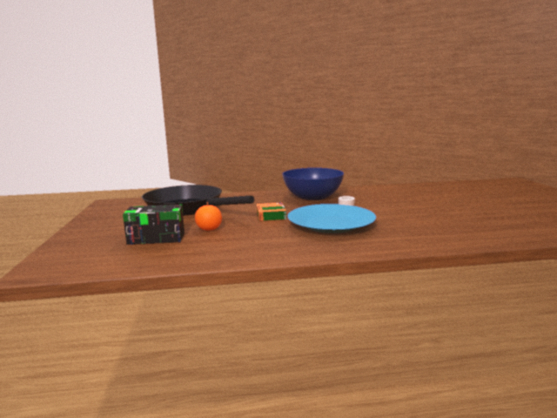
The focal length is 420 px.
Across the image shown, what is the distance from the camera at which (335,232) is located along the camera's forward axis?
100.5cm

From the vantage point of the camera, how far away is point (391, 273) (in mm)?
2816

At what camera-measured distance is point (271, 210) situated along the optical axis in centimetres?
112.9

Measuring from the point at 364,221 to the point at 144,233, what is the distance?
0.538 m

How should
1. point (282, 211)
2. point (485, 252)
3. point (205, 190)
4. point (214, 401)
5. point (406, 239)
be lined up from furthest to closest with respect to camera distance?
point (214, 401) → point (205, 190) → point (282, 211) → point (406, 239) → point (485, 252)

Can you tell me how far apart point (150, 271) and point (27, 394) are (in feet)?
4.603

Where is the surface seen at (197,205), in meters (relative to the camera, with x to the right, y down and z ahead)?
(-0.232, -0.009, 1.185)

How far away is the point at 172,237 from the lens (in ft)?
3.192

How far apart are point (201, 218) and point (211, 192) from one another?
33.0cm

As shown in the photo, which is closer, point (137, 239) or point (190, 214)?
point (137, 239)

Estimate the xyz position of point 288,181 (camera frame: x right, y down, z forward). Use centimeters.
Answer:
(3.1, -8.5, 129.6)

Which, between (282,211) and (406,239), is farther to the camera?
(282,211)

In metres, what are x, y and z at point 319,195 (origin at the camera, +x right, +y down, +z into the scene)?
(0.128, -0.042, 1.289)

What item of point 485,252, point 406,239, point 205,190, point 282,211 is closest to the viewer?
point 485,252

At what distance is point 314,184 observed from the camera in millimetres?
1255

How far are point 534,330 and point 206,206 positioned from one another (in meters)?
1.942

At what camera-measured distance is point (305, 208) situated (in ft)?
3.787

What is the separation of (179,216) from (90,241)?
0.753 feet

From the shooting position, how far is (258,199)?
134.9 centimetres

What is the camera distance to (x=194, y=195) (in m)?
1.372

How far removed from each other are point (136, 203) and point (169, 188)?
11.5 cm

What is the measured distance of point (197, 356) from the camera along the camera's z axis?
198.1cm
